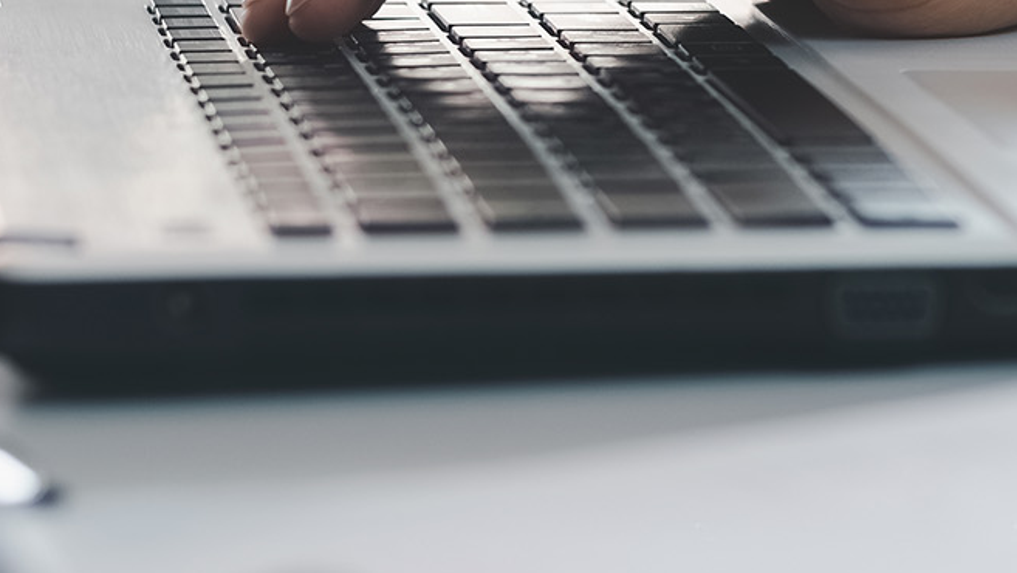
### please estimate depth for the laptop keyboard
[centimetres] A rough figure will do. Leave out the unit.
62

